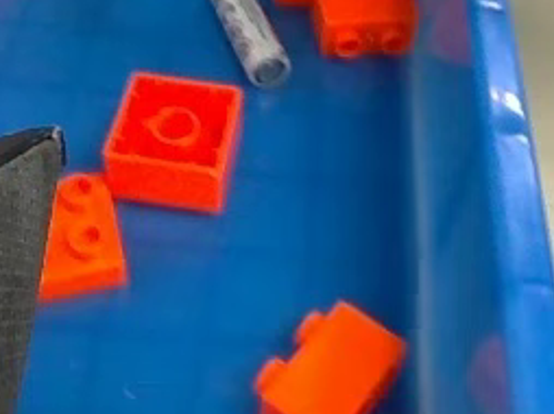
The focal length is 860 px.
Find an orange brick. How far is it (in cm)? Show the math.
Location: (319, 391)
Opposite edges: (295, 354), (369, 411)
Span in pixels = sqrt((369 - 295)^2 + (411 - 354)^2) = 93 px
Real span ≈ 2.0 cm
Depth = focal length * real span / span in pixels = 860 * 2.0 / 93 = 18.5 cm
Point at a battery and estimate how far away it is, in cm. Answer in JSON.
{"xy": [247, 29], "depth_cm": 26.6}
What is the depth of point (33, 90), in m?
0.259
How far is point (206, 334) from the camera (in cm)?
20.8
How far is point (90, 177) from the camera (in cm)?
22.4
